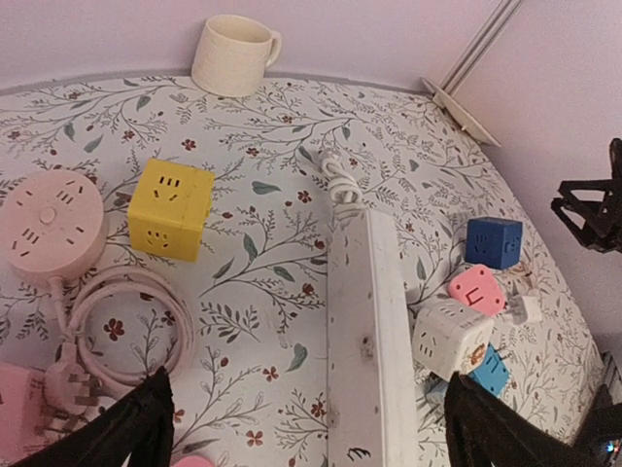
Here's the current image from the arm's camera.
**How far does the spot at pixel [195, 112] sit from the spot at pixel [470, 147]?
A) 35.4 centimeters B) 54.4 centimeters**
B

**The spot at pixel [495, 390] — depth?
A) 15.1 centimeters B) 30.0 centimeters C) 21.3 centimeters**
B

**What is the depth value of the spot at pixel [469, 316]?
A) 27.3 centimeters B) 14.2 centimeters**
A

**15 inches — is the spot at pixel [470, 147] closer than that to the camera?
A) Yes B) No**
B

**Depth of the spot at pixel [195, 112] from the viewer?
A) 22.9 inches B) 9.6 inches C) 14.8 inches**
C

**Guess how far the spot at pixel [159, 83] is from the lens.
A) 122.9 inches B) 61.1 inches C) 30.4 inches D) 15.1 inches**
D

